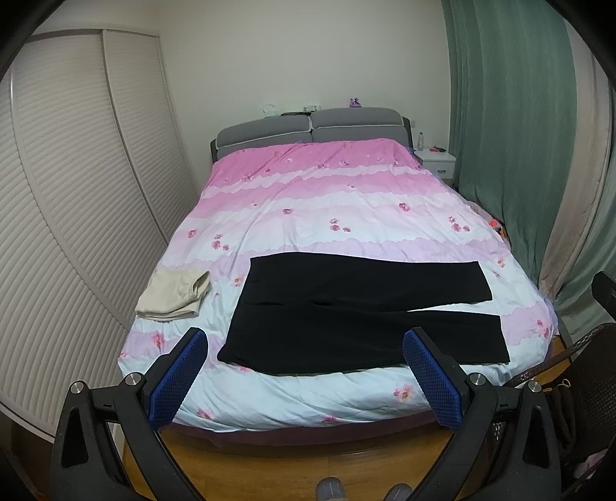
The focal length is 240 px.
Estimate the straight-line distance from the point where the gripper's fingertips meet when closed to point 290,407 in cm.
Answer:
53.3

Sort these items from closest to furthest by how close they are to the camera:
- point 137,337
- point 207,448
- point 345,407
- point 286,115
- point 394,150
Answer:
point 345,407
point 137,337
point 207,448
point 394,150
point 286,115

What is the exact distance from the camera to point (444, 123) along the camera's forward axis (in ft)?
6.585

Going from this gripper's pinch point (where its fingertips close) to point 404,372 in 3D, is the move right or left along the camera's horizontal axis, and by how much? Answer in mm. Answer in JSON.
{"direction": "right", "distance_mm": 260}

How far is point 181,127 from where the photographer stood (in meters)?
1.973

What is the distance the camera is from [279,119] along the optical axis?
1.896 meters

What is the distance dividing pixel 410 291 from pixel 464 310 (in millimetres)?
215

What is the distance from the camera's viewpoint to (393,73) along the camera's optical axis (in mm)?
1699

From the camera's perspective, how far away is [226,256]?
3.231ft

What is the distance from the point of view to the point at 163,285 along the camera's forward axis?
0.836 meters

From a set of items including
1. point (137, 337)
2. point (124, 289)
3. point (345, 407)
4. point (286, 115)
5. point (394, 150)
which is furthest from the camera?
point (286, 115)

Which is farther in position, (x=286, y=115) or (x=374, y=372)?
(x=286, y=115)

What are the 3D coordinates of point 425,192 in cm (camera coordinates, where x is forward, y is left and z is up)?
(116.3, -66.3, 38.3)

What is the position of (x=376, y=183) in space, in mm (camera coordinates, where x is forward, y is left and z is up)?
(1281, -403, 449)

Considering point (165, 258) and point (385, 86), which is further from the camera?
point (385, 86)

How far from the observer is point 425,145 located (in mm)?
2202

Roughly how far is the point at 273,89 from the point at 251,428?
2.504m

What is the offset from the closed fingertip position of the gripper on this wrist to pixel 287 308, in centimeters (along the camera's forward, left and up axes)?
(61.7, 6.2, -11.8)

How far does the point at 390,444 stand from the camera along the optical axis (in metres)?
0.786

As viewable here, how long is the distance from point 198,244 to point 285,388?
79.5 cm

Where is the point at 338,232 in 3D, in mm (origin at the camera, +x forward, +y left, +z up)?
(986, -136, 120)

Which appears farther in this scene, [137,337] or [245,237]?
[245,237]

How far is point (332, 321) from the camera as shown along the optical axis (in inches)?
27.22

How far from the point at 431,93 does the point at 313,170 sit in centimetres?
177.0

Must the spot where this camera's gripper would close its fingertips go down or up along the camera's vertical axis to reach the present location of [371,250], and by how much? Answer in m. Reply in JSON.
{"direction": "up", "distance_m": 0.078}

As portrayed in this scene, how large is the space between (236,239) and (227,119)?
172.1cm

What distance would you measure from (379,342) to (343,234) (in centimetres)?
49.3
